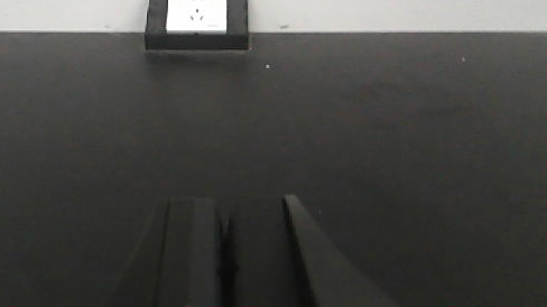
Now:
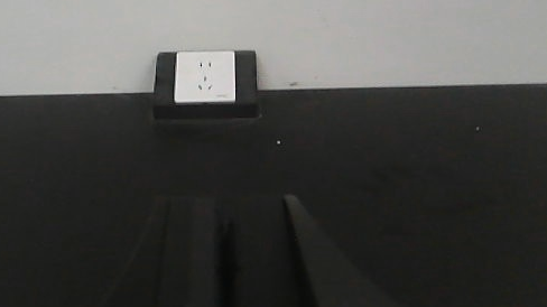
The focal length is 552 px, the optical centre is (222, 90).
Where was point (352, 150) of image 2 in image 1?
[340, 72]
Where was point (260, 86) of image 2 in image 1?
[251, 26]
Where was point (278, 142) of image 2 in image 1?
[267, 66]
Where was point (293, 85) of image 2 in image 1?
[284, 28]
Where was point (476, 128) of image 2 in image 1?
[463, 58]
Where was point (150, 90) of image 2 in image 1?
[142, 26]
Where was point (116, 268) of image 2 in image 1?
[101, 148]
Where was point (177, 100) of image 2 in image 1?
[169, 29]
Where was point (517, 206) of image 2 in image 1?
[501, 110]
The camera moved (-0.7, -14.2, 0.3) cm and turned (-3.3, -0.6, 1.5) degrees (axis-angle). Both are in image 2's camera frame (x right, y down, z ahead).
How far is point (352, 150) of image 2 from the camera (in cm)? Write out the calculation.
Match in image 1: (340, 72)
Lens distortion: small
With the camera's turn undone = (340, 72) rotated by (3.3, 0.6, -1.5) degrees = (346, 37)
Disparity in y = 37 - 150 = -113 px
Pixels from centre = 37 - 90 = -53 px
Depth = (focal length · move down - pixels from centre · move ahead) / disparity = (552 · (-14.2) - (-53) · 0.3) / (-113) = (-7838.4 - (-15.9)) / (-113) = -7822.5 / (-113) = 69.2 cm
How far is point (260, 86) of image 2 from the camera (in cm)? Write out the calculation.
Match in image 1: (251, 26)
Lens distortion: small
With the camera's turn undone = (251, 26) rotated by (3.3, 0.6, -1.5) degrees = (255, -7)
Disparity in y = -7 - 86 = -93 px
Pixels from centre = -7 - 90 = -97 px
Depth = (focal length · move down - pixels from centre · move ahead) / disparity = (552 · (-14.2) - (-97) · 0.3) / (-93) = (-7838.4 - (-29.1)) / (-93) = -7809.3 / (-93) = 84.0 cm
